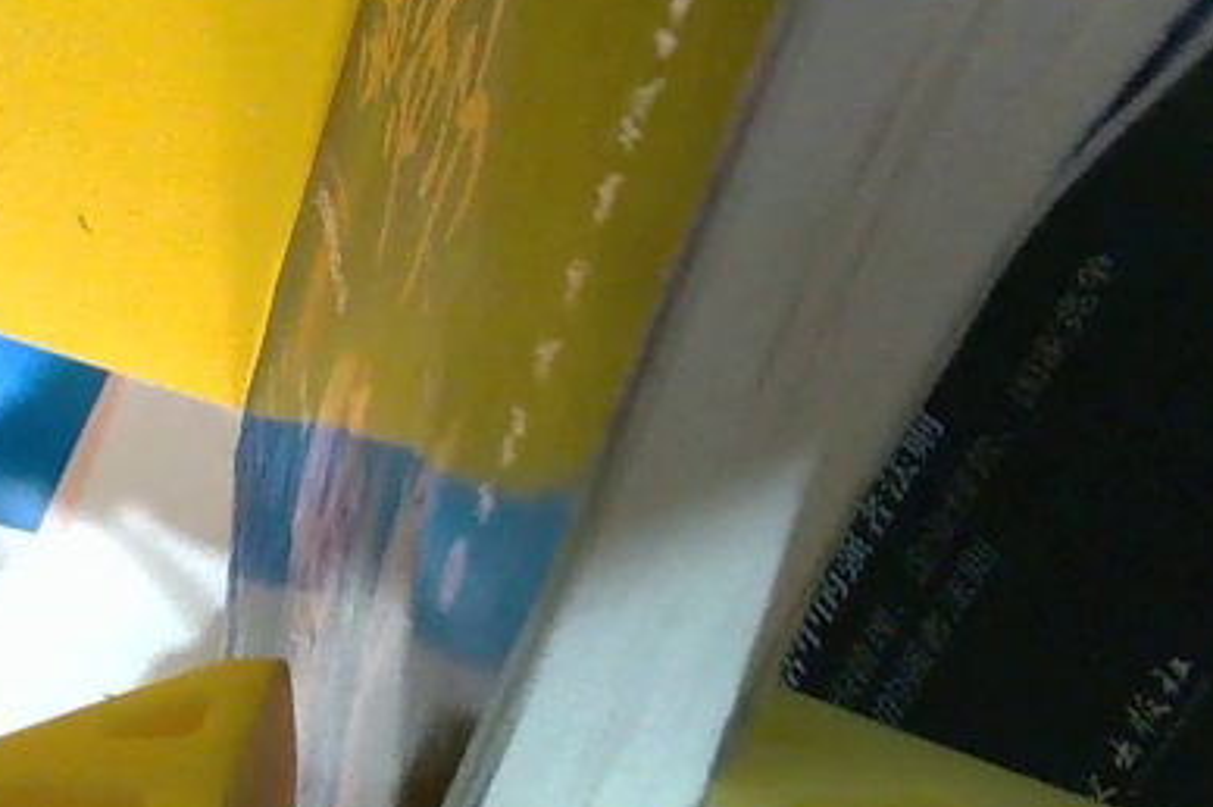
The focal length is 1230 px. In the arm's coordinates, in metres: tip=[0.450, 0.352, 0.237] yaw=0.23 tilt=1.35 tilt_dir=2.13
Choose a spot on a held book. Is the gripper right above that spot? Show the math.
Held book: pixel (704, 311)
Spot straight below the gripper: (465, 718)
Gap right in the picture ≈ 0.041 m
Gap up in the picture ≈ 0.006 m
Picture right, in the arm's axes = (cos(yaw), sin(yaw)) = (cos(0.23), sin(0.23)) = (0.974, 0.228)
Picture up, in the arm's axes = (-sin(yaw), cos(yaw)) = (-0.228, 0.974)
Move = gap right × picture right + gap up × picture up = 0.041 × (0.974, 0.228) + 0.006 × (-0.228, 0.974) = (0.039, 0.015) m
Target = tip + move = (0.450, 0.352) + (0.039, 0.015) = (0.489, 0.367) m
Length of the move = √(0.039² + 0.015²) = 0.042 m
Lined up (within 0.02 m)? 0.042 ≥ 0.02, so no
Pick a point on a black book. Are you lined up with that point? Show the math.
Black book: pixel (1205, 436)
Spot straight below the gripper: (465, 718)
Gap right in the picture ≈ 0.041 m
Gap up in the picture ≈ 0.019 m
Picture right, in the arm's axes = (cos(yaw), sin(yaw)) = (cos(0.23), sin(0.23)) = (0.974, 0.228)
Picture up, in the arm's axes = (-sin(yaw), cos(yaw)) = (-0.228, 0.974)
Move = gap right × picture right + gap up × picture up = 0.041 × (0.974, 0.228) + 0.019 × (-0.228, 0.974) = (0.036, 0.028) m
Target = tip + move = (0.450, 0.352) + (0.036, 0.028) = (0.486, 0.380) m
Length of the move = √(0.036² + 0.028²) = 0.046 m
Lined up (within 0.02 m)? 0.046 ≥ 0.02, so no
